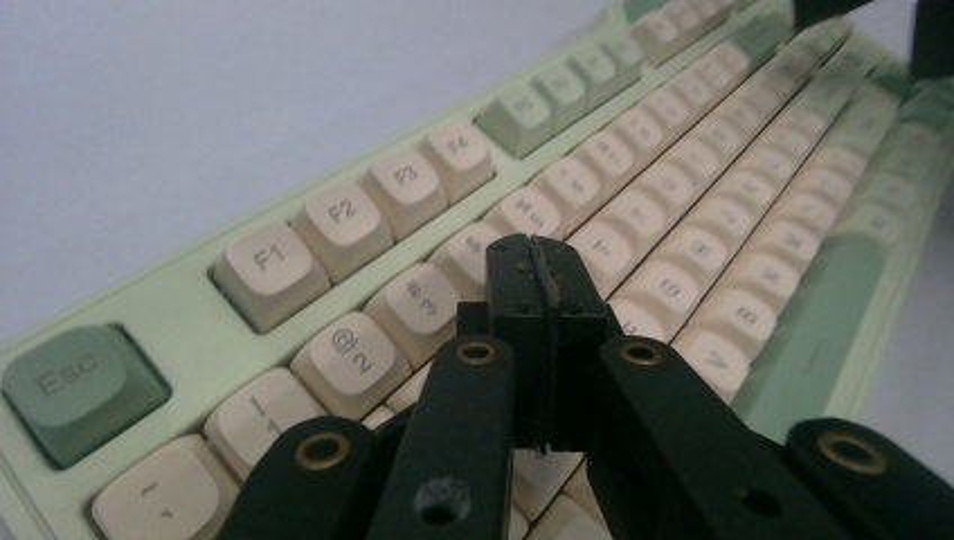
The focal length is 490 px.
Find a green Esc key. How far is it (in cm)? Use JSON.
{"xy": [84, 388], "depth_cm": 8.0}
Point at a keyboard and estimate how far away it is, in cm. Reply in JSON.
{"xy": [714, 145], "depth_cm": 16.2}
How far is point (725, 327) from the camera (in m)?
0.122
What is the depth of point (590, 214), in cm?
13.9
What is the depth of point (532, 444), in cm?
7.9
